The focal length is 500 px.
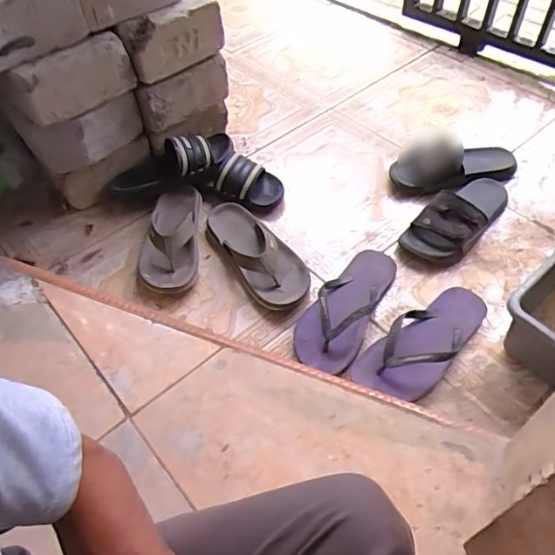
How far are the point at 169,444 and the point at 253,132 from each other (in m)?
0.81

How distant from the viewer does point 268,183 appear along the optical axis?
1.05 meters

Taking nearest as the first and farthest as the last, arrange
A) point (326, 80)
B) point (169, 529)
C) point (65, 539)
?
point (65, 539), point (169, 529), point (326, 80)

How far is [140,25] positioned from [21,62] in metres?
0.23

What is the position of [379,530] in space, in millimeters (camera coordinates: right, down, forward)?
(79, 196, 386)

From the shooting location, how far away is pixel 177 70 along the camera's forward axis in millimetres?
997

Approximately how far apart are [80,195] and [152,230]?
235 millimetres

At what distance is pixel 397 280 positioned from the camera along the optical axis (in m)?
0.90

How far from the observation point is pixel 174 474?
635 mm

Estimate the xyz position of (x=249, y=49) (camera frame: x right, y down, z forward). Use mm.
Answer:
(-87, -696, 1520)

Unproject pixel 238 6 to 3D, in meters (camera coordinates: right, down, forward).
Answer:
(-0.135, -0.939, 1.726)

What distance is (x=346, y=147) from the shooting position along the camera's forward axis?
1.18 m

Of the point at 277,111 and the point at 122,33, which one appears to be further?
the point at 277,111

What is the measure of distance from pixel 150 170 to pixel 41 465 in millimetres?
793

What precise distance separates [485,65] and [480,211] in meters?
0.64

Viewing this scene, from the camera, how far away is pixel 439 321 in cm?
81.7

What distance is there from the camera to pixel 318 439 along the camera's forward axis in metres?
0.65

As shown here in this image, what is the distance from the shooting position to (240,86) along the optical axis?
136.8 centimetres

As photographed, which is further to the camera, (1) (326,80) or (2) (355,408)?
(1) (326,80)

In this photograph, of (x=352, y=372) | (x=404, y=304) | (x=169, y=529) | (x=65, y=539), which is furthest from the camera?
(x=404, y=304)

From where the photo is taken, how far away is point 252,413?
0.68 m

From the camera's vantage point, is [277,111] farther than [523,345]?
Yes

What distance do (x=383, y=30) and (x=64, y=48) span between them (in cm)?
100.2
